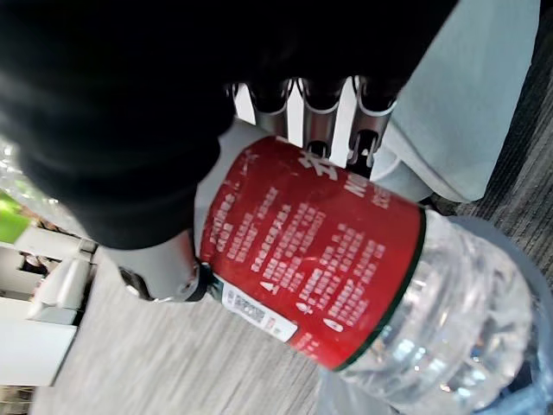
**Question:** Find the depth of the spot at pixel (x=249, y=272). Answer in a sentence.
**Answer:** Judging by eye, the spot at pixel (x=249, y=272) is 9.0 cm from the camera.

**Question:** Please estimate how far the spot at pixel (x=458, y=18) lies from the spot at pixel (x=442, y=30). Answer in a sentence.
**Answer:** The Euclidean distance from the spot at pixel (x=458, y=18) to the spot at pixel (x=442, y=30) measures 3.5 cm.

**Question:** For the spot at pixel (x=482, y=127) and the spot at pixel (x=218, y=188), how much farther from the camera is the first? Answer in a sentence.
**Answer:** Measured from the camera, the spot at pixel (x=482, y=127) sits behind the spot at pixel (x=218, y=188) by 25.7 cm.

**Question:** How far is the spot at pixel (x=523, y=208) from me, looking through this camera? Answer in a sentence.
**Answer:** The spot at pixel (x=523, y=208) appears at a camera distance of 47.9 cm.

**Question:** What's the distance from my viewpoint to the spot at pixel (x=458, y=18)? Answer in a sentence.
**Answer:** The spot at pixel (x=458, y=18) appears at a camera distance of 28.6 cm.

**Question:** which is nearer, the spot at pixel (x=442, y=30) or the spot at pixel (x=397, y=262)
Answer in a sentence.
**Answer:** Looking at the spot at pixel (x=442, y=30) and the spot at pixel (x=397, y=262), the camera sits closer to the spot at pixel (x=397, y=262).

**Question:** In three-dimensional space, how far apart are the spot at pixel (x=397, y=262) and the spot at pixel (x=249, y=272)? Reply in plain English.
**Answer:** Straight-line distance, the spot at pixel (x=397, y=262) to the spot at pixel (x=249, y=272): 4.6 cm.

